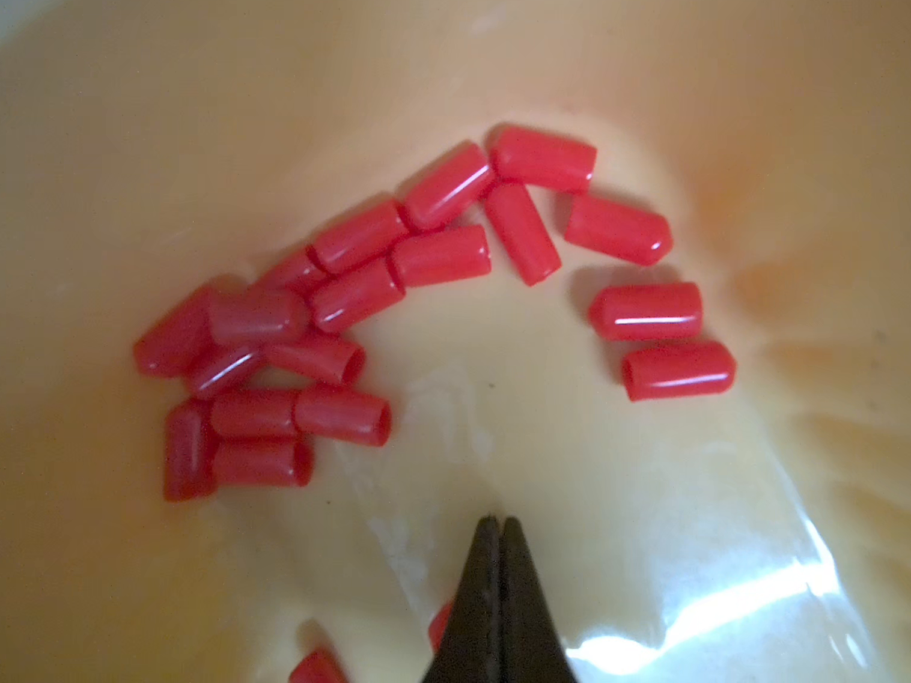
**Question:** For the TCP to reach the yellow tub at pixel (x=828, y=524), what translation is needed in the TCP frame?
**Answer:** 0.071 metres to the right, 0.011 metres up and 0.003 metres back in the gripper frame.

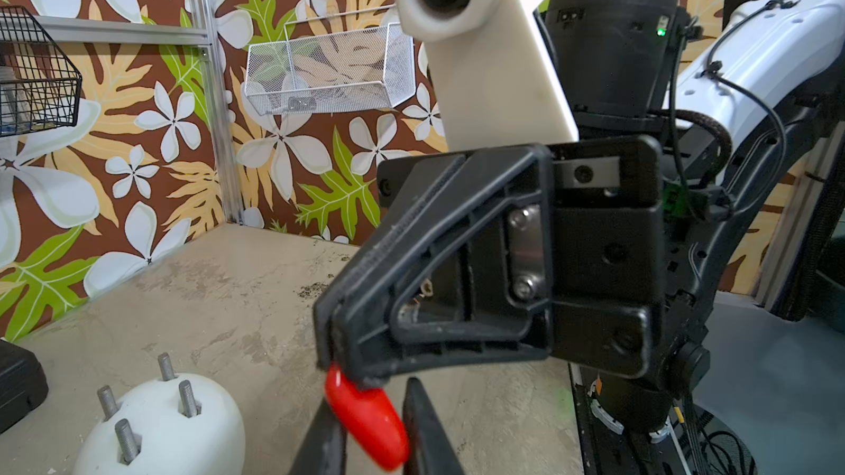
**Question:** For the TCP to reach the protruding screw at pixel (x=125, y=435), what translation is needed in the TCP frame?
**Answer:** 0.166 metres to the left, 0.149 metres down and 0.080 metres forward in the gripper frame.

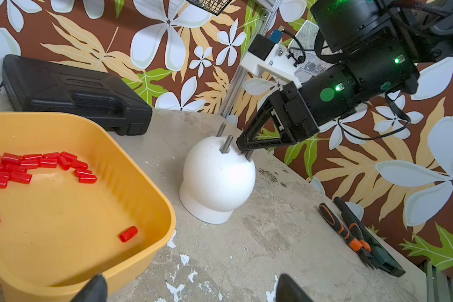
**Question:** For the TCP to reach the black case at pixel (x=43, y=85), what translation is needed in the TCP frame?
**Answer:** 0.249 metres to the left, 0.008 metres up and 0.336 metres forward in the gripper frame.

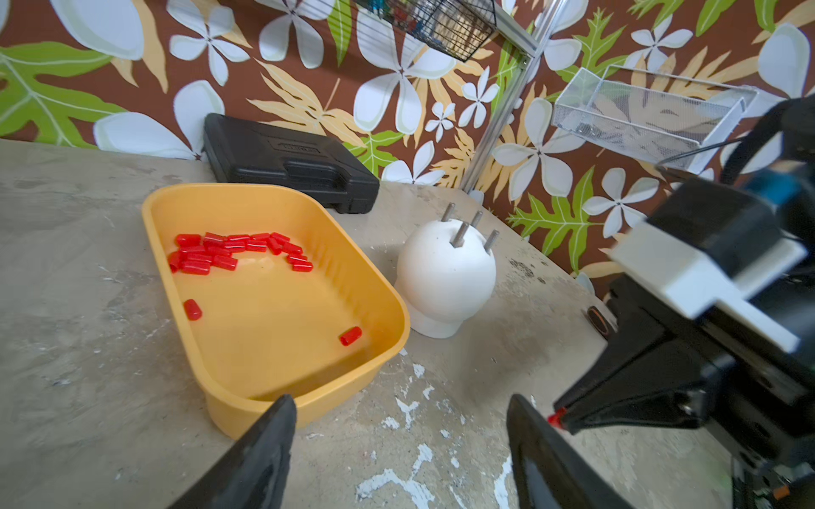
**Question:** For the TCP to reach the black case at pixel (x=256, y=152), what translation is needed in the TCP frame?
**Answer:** 0.203 metres to the left, 0.022 metres up and 0.343 metres forward in the gripper frame.

